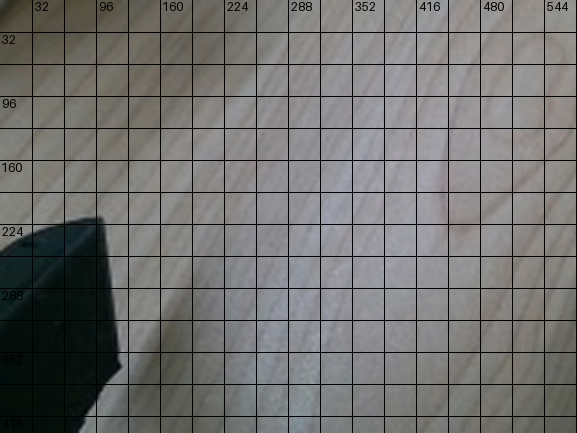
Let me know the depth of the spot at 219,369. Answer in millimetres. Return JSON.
{"value_mm": 109}

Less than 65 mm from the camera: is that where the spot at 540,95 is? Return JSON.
{"value": false}

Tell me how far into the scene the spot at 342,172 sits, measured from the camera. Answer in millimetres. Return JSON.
{"value_mm": 118}

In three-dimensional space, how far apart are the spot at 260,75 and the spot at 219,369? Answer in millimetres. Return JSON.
{"value_mm": 58}

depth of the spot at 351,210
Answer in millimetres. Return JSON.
{"value_mm": 115}

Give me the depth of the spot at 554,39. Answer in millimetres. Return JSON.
{"value_mm": 122}

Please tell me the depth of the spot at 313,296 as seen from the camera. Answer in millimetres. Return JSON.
{"value_mm": 111}

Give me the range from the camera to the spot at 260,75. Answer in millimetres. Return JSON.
{"value_mm": 128}

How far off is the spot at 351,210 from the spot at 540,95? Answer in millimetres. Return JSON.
{"value_mm": 43}

